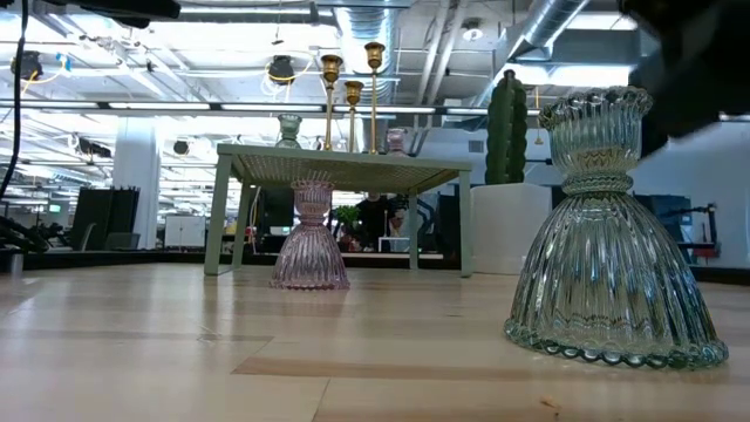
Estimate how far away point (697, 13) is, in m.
0.24
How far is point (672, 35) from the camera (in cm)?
26.2
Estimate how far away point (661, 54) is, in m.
0.24
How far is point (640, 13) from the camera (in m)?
0.26
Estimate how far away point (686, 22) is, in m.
0.25
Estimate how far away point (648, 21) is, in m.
0.26
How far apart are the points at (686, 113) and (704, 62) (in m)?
0.04
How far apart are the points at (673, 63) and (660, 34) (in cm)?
4.1
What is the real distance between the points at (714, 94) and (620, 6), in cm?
10.0
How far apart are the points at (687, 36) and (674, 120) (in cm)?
5.7
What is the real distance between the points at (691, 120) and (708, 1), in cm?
8.1
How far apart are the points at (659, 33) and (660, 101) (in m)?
0.10
